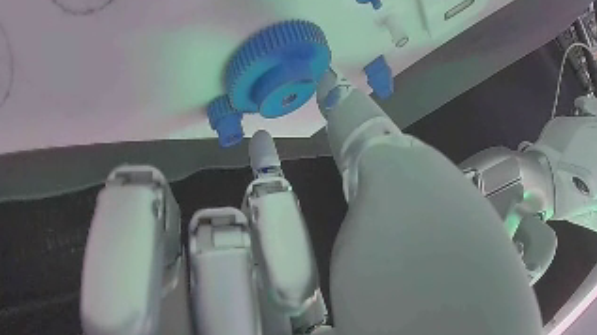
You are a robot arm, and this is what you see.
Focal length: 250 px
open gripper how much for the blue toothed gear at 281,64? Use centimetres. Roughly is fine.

6 cm

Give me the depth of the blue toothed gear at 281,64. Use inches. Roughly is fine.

5 in

